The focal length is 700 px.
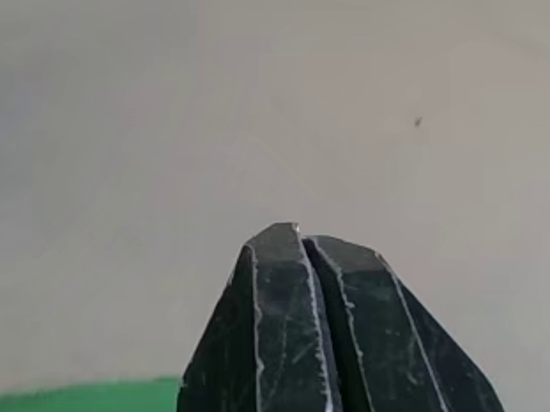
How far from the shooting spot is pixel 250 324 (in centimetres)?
7.0

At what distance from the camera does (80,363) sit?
136 mm

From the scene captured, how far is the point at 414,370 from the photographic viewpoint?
0.220 feet

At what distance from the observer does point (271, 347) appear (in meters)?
0.07

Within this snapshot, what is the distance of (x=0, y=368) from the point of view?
13.4cm

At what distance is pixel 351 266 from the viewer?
0.08 m

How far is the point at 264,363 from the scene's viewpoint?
0.07m
